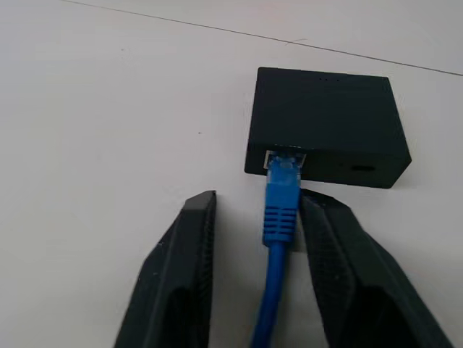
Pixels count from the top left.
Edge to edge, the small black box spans 5.4 cm.
